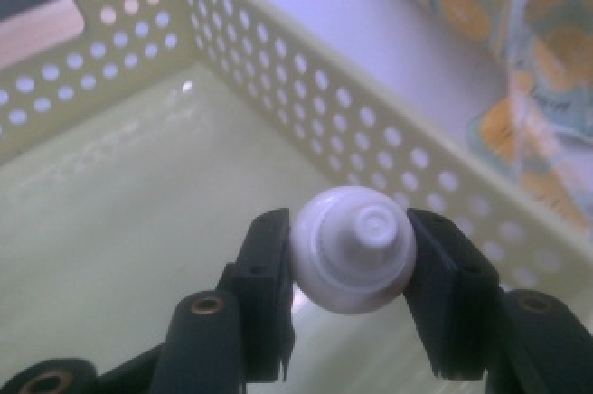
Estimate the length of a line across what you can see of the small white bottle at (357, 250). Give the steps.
Physical size ≈ 2.8 cm
Endpoints: (291, 250), (416, 250)
Size in pixels = 416 - 291 = 125 px
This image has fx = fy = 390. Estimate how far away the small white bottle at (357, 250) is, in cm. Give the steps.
Distance = focal length · physical size / size in pixels = 390 · 2.8 / 125 = 8.7 cm
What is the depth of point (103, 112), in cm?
26.1
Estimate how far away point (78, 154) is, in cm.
24.6
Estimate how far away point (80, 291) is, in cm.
20.7
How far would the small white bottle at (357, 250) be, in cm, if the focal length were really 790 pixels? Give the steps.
Distance = focal length · physical size / size in pixels = 790 · 2.8 / 125 = 17.7 cm
